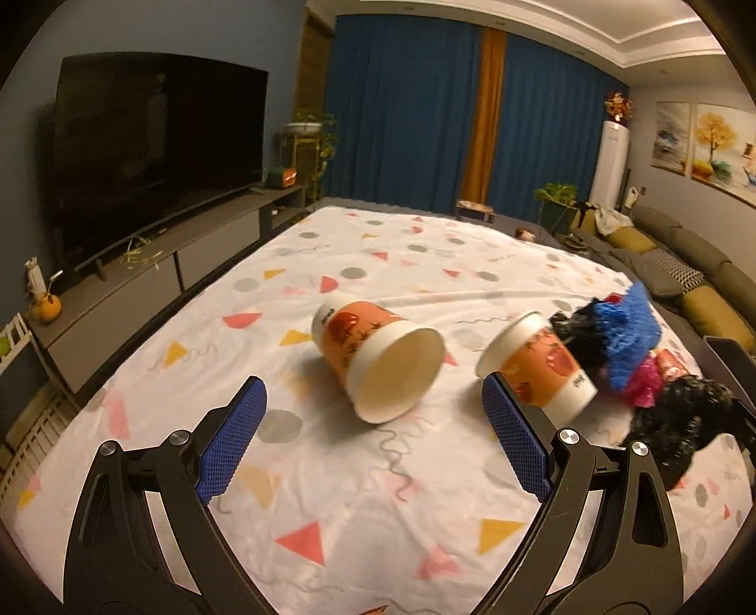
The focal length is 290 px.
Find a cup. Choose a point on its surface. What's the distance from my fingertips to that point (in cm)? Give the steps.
Where the fingertips would meet: at (373, 376), depth ~ 13.1 cm
Cup: at (384, 357), depth ~ 15.6 cm
Ahead = object depth - fingertip depth = 15.6 - 13.1 = 2.5 cm
Right of the fingertips ~ 0.6 cm
Down from the fingertips ~ -0.4 cm
Straight-line distance = sqrt(ahead**2 + right**2 + down**2) = sqrt(2.5**2 + 0.6**2 + (-0.4)**2) = 2.6 cm
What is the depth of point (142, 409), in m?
0.15
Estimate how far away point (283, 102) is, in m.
1.90
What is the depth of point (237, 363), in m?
0.21
